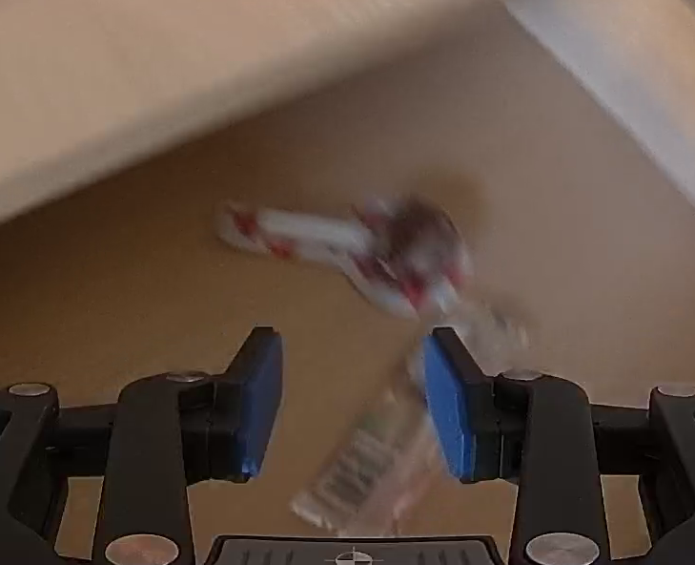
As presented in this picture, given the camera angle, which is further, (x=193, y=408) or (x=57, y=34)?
(x=57, y=34)

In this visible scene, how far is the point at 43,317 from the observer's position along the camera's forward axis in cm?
27.1

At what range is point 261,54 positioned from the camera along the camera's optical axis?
190mm

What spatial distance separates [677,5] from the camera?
0.328 metres

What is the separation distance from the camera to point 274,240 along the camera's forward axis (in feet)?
1.018

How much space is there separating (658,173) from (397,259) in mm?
182

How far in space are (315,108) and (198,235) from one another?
92mm

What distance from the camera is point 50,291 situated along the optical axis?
0.904 feet

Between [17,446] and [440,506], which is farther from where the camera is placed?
[440,506]

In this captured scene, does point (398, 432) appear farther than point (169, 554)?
Yes

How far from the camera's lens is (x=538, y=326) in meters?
0.323

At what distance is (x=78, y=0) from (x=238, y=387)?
13.6 centimetres

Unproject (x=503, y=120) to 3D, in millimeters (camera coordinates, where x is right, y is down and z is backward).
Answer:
(85, -86, -373)

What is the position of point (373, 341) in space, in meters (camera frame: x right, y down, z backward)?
(0.011, 0.025, -0.302)

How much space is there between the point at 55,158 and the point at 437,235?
0.203m

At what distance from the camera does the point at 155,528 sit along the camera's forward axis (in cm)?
6.9

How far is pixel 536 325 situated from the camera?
0.323 metres

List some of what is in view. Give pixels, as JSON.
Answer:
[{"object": "clear packet", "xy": [365, 463]}]
